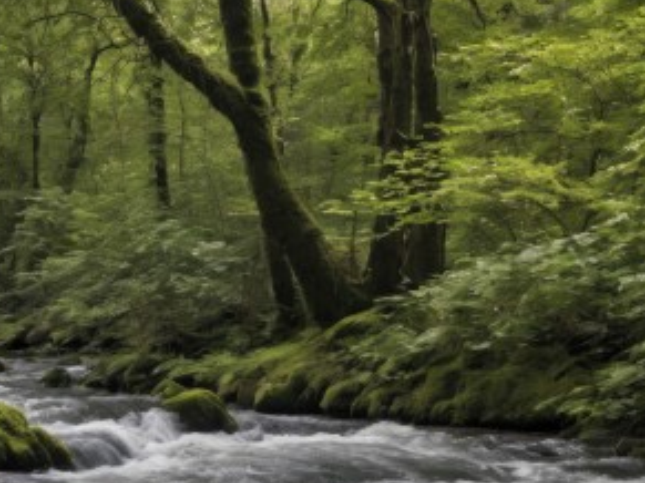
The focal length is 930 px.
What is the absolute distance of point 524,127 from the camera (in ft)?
42.4

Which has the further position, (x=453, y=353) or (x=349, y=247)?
(x=349, y=247)

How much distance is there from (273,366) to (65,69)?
735 centimetres

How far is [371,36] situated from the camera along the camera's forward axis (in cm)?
1651

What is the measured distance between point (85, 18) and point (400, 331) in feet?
23.3

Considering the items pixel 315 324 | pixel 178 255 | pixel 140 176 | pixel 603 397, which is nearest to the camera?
pixel 603 397

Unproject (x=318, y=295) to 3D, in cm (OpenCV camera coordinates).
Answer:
(-7, 76, 1313)

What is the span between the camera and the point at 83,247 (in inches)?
778

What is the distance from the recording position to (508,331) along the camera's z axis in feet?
31.8

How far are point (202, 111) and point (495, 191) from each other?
39.0ft

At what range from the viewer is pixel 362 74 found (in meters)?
17.3

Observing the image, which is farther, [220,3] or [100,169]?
[100,169]

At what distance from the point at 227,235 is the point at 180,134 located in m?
3.43

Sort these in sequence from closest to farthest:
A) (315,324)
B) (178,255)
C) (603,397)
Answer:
(603,397)
(315,324)
(178,255)

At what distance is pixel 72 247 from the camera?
22.6 m

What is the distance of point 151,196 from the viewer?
19.4 meters

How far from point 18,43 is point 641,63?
44.7 feet

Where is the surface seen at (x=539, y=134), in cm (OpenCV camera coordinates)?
(282, -140, 1277)

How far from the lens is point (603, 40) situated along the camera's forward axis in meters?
9.50

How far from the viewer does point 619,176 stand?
35.2 feet

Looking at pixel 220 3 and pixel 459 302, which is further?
pixel 220 3

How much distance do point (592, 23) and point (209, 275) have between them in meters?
7.21

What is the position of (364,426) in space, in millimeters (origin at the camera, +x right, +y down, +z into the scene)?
(459, 2047, 10336)
